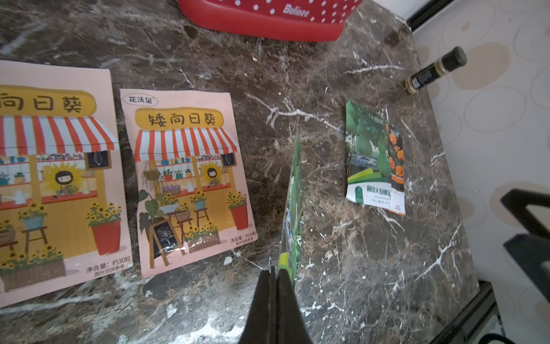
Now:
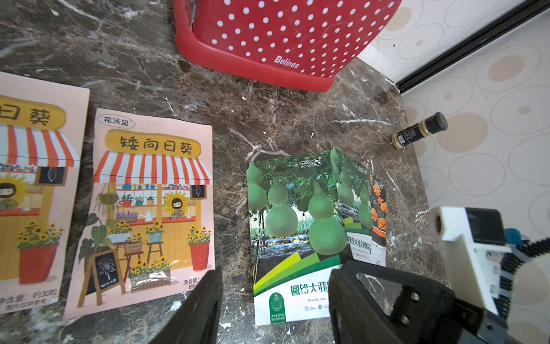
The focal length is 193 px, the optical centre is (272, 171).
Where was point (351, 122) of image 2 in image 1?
[363, 71]
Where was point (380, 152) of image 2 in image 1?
[394, 99]
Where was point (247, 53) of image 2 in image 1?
[255, 6]
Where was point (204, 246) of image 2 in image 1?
[243, 208]
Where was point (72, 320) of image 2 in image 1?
[147, 279]
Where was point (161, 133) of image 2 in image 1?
[184, 107]
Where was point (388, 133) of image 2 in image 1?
[401, 78]
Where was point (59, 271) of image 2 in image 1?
[127, 241]
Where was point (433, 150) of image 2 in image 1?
[448, 91]
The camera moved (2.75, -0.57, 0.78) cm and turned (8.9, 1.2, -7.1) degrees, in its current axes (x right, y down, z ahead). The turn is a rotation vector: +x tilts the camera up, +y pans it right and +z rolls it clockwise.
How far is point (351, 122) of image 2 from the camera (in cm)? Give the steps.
Same point in image 1: (363, 71)
Lens distortion: small
Corrected for the turn = (363, 71) rotated by (-8.9, -1.2, 7.1) degrees = (362, 118)
Parallax in x = 362 − 351 = 11 px
Pixels from centre = 362 − 272 = 90 px
Depth = (focal length × move right − pixels from centre × move ahead) / parallax = (193 × 2.75 − 90 × 0.78) / 11 = (530.75 − 70.2) / 11 = 460.55 / 11 = 41.9 cm
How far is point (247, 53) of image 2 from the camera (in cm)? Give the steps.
Same point in image 1: (255, 6)
Lens distortion: small, but non-square pixels can throw off triangulation
Depth ≈ 25.2 cm
